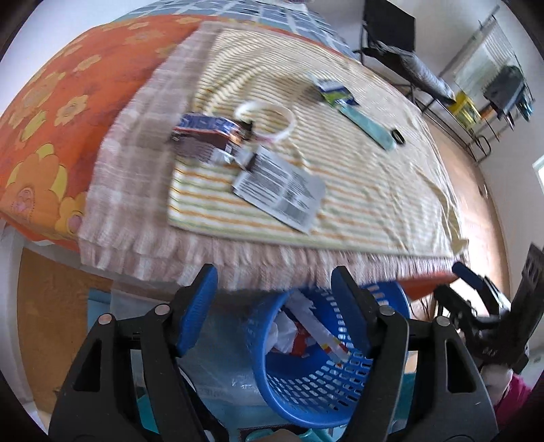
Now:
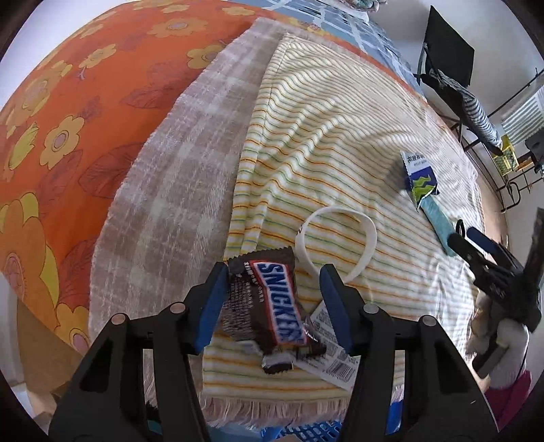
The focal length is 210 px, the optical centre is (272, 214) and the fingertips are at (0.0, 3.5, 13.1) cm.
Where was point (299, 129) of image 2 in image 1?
[233, 74]
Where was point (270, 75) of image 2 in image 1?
[212, 52]
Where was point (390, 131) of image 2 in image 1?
[307, 72]
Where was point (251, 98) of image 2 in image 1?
[201, 65]
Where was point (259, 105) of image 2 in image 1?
[205, 66]
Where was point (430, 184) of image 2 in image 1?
[344, 95]
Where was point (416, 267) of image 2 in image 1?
[346, 147]
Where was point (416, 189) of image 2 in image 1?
[329, 97]
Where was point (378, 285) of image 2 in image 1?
[306, 149]
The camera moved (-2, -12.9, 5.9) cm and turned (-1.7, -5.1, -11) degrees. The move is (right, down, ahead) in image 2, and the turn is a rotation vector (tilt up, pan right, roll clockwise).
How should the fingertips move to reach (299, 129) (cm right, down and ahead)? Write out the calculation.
In image 1: (233, 74)
Lens distortion: too large to triangulate
Depth by eye ≈ 17.8 cm
Right of the camera ≈ 2.5 cm
Down from the camera ≈ -7.7 cm
Offset = (right, down, depth) − fingertips = (2.5, -7.7, 17.8) − (0.0, 3.5, 13.1) = (2.5, -11.2, 4.7) cm
If I closed now, would that point be between the fingertips? no
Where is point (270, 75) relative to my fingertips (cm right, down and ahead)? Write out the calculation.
In image 1: (212, 52)
Lens distortion: too large to triangulate
Depth by eye ≈ 19.0 cm
Right of the camera ≈ -0.2 cm
Down from the camera ≈ -15.0 cm
Offset = (right, down, depth) − fingertips = (-0.2, -15.0, 19.0) − (0.0, 3.5, 13.1) = (-0.2, -18.5, 5.9) cm
If I closed now, would that point be between the fingertips? no
